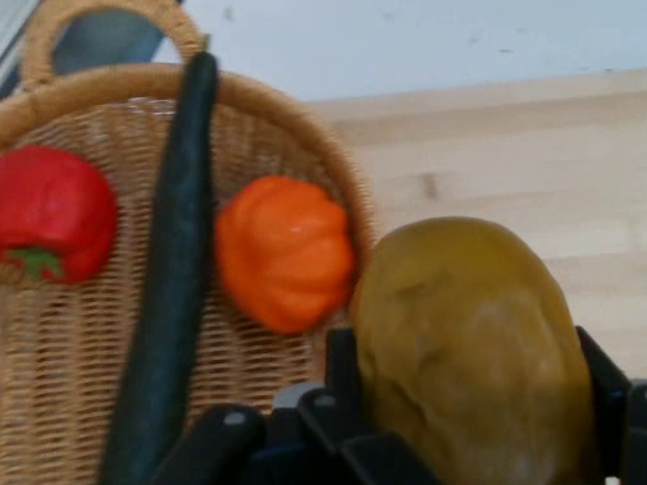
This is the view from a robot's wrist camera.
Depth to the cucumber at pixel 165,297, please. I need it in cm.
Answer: 37.8 centimeters
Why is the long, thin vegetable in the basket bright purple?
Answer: It isn't purple; it's dark green.
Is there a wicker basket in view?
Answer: Yes, there is.
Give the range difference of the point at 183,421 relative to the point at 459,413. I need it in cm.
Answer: 22.0 centimeters
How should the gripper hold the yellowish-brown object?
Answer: Gently but securely, from both sides.
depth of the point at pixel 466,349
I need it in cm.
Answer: 15.0 centimeters
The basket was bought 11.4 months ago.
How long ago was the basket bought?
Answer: The basket was bought 11.4 months ago.
